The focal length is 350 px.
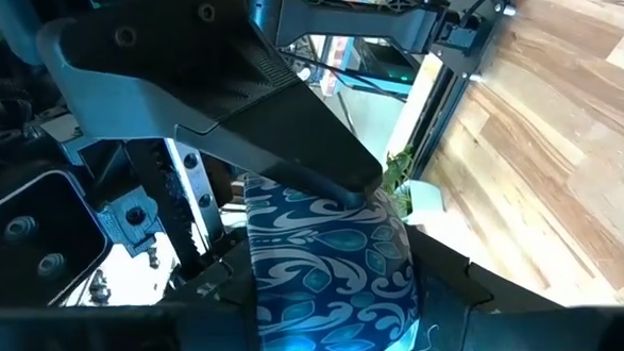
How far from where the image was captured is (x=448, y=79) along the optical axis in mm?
644

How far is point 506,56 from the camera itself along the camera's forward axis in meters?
0.522

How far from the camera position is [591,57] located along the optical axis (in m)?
0.390

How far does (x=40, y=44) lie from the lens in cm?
8.5

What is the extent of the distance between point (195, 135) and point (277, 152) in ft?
0.073

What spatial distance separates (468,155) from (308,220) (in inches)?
22.82

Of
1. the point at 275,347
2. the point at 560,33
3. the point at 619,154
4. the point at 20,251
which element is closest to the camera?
the point at 275,347

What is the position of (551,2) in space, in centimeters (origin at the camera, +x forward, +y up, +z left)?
(45.1, 22.9, -31.7)

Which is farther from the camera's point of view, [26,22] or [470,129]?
[470,129]

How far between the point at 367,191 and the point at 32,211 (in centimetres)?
12.0

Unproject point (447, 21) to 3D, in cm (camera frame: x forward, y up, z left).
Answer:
(54.1, 24.3, -21.4)

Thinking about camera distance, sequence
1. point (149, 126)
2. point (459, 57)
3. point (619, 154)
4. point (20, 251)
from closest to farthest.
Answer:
point (149, 126) → point (20, 251) → point (619, 154) → point (459, 57)

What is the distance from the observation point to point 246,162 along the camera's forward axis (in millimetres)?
78

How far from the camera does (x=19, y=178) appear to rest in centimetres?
11.7

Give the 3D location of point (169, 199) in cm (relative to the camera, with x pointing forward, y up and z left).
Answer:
(14.5, -1.0, 6.0)

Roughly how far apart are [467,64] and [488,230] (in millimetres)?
276

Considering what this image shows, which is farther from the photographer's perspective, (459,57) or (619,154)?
(459,57)

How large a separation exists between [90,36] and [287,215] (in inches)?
2.70

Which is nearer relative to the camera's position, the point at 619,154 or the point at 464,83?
the point at 619,154

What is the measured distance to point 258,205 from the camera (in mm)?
79

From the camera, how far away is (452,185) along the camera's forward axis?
2.045ft

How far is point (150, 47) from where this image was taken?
9.8 cm

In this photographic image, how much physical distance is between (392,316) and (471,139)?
0.578 meters
